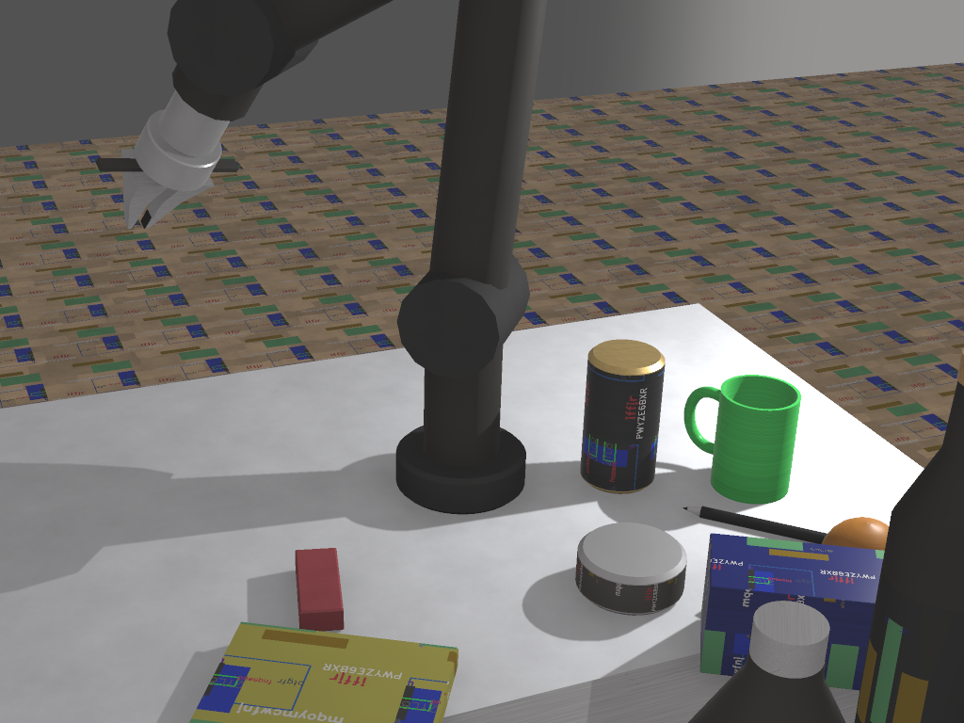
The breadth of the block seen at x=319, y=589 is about 0.032 m.
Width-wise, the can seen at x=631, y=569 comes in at 0.082 m.
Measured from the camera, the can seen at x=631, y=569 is 1.108 m away.
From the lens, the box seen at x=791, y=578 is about 1.029 m away.
